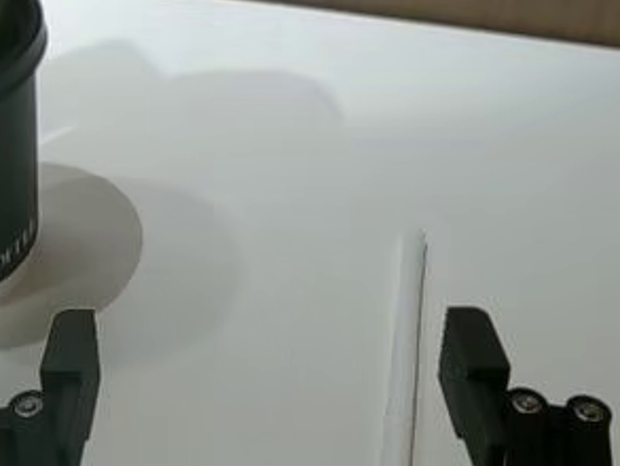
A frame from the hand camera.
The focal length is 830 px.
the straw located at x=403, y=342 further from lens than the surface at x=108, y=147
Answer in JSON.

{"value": false}

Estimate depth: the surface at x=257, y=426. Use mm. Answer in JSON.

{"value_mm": 258}

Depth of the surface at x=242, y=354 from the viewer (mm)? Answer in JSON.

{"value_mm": 277}

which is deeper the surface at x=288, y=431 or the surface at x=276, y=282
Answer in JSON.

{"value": "surface at x=276, y=282"}

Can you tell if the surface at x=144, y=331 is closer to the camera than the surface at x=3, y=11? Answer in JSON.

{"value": false}

